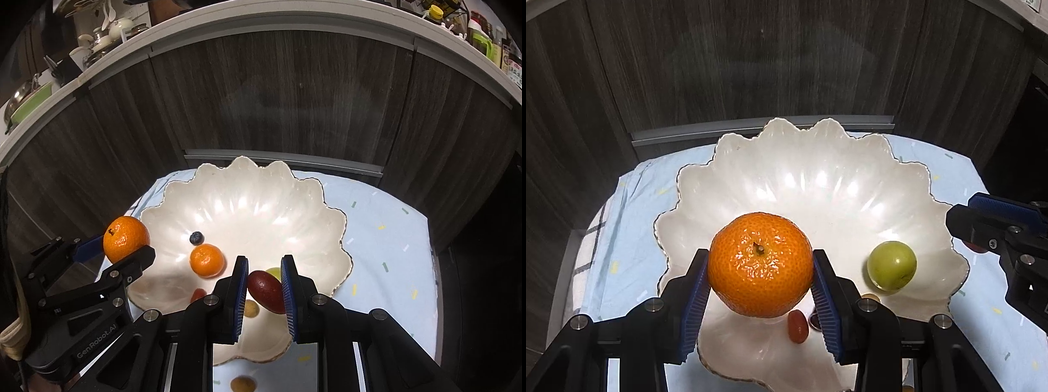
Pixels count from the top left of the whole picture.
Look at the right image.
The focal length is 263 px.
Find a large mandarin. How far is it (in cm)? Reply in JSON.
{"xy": [760, 264], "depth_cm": 9.4}
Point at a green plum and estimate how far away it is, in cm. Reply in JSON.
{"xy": [892, 264], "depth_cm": 20.2}
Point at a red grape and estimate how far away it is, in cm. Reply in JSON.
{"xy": [798, 324], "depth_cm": 19.6}
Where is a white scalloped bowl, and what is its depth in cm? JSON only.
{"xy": [806, 171], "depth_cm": 30.3}
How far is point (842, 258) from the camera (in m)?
0.26
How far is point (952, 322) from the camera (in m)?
0.06
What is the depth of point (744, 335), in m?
0.19
